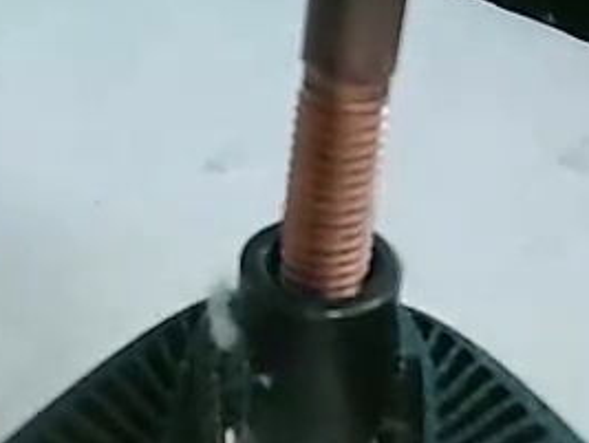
The segment joining the sleeve seen at (314, 386) and point (100, 225) has a length of 21.8 cm.
The depth of the sleeve seen at (314, 386) is 11.8 cm.
Seen from the camera, point (301, 239) lies at a depth of 11.3 cm.
Between point (49, 265) and point (204, 69), the one that lies farther from the camera is point (204, 69).
Point (270, 16) has a depth from the camera of 45.4 cm.
The distance between the lens and point (100, 225) is 32.6 cm.
